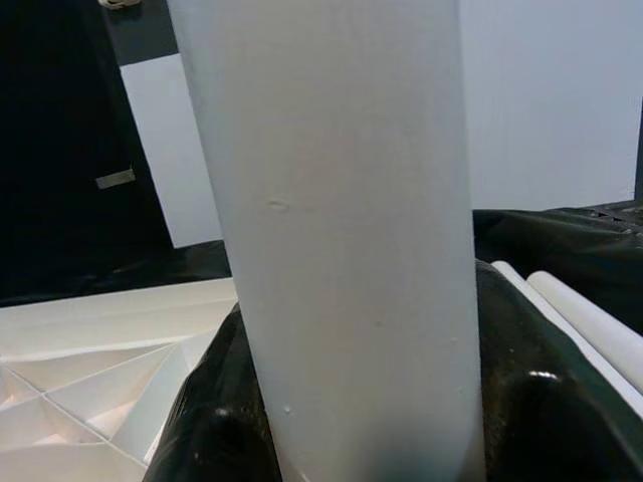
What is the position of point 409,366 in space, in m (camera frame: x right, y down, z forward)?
(0.011, 0.017, 0.054)

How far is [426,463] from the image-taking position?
0.057 metres

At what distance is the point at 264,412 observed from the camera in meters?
0.061

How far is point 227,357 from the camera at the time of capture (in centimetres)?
6.4

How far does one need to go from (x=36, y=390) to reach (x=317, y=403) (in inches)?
13.56

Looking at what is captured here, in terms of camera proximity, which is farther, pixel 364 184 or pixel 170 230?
pixel 170 230

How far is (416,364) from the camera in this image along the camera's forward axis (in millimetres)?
54

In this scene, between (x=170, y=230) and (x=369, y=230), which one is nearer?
(x=369, y=230)

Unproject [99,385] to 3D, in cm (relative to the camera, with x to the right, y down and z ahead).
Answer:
(-16.8, 11.2, 30.2)

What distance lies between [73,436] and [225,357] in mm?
278

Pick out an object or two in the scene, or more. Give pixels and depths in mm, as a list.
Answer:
- leg (342, 230): 52 mm

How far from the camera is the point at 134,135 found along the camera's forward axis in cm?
67.5

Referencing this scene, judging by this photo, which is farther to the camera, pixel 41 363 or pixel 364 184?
pixel 41 363

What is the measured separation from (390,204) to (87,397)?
0.325 meters

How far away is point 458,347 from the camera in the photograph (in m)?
0.056

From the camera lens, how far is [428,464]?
0.057 metres

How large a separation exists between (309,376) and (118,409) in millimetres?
298

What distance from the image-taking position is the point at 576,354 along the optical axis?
0.058m
